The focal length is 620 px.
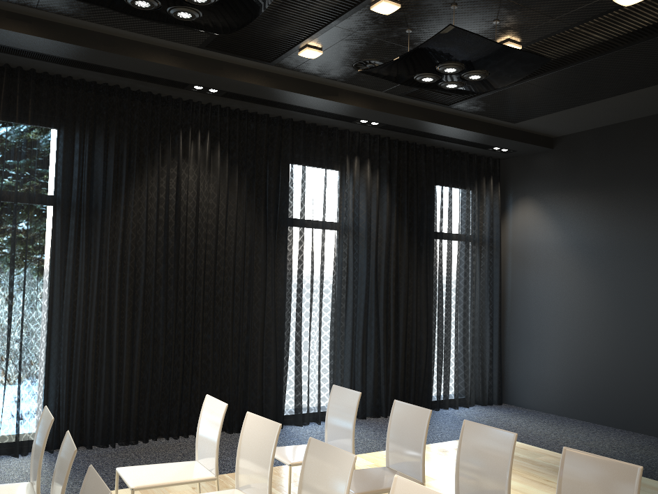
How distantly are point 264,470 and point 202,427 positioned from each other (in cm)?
86

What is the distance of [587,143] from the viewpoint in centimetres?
786

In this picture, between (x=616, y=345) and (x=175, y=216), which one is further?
(x=616, y=345)

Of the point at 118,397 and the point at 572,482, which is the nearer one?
the point at 572,482

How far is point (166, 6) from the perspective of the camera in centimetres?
379

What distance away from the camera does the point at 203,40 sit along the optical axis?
5368 mm

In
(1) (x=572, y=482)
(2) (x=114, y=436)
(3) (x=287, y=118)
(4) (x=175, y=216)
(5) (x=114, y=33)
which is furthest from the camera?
(3) (x=287, y=118)

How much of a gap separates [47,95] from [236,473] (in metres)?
4.12

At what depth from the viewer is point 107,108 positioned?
6026mm

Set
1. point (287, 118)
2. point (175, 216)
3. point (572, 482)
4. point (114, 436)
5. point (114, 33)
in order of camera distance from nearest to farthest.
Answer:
point (572, 482) < point (114, 33) < point (114, 436) < point (175, 216) < point (287, 118)

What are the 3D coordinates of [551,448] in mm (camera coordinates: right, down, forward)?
(2268, 2052, 6266)

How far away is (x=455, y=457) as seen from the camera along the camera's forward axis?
5.83 meters

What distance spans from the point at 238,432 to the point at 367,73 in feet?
12.7

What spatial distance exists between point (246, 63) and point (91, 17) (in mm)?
1444

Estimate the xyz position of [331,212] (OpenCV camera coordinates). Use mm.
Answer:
(25, -405, 7259)

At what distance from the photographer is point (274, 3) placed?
467 centimetres

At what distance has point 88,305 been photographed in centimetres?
589

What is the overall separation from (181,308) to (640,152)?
18.1ft

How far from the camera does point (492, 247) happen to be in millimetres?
8593

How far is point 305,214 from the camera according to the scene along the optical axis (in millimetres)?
7149

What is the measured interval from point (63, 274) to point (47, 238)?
35 cm

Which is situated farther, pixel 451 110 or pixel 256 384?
pixel 451 110

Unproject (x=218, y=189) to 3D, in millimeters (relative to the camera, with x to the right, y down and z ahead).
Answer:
(-1156, -604, 6508)
